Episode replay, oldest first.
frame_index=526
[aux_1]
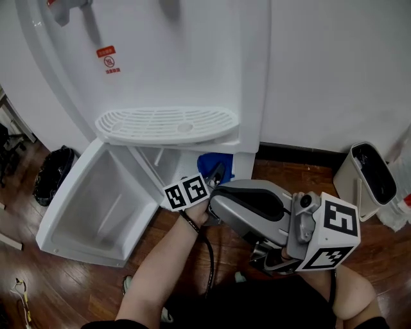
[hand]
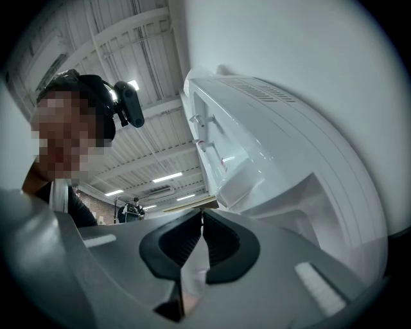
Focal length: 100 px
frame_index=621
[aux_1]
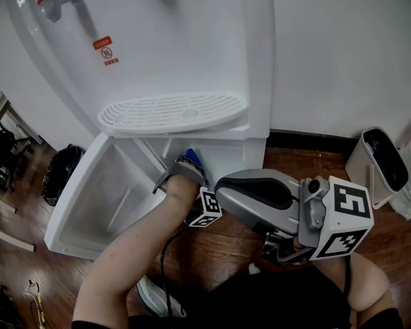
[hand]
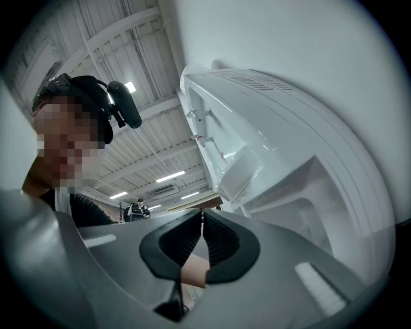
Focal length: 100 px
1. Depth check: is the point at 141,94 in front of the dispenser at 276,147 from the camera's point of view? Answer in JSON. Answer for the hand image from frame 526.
{"estimate": false}
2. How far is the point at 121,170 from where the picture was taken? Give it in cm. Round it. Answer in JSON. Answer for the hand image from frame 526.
{"estimate_cm": 251}
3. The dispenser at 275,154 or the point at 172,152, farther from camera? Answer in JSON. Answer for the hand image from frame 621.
{"estimate": "point at 172,152"}
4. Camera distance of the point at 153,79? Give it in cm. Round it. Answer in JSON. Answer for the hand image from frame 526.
{"estimate_cm": 146}
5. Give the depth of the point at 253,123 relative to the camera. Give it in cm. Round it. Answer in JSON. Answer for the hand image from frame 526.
{"estimate_cm": 12}
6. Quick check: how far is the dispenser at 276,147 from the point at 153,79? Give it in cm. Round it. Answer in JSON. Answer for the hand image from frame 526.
{"estimate_cm": 241}
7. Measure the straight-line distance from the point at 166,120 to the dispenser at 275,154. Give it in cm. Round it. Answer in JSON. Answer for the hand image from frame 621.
{"estimate_cm": 266}
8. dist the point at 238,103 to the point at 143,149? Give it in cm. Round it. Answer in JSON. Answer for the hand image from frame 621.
{"estimate_cm": 308}
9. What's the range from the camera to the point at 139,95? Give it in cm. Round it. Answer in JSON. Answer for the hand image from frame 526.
{"estimate_cm": 157}
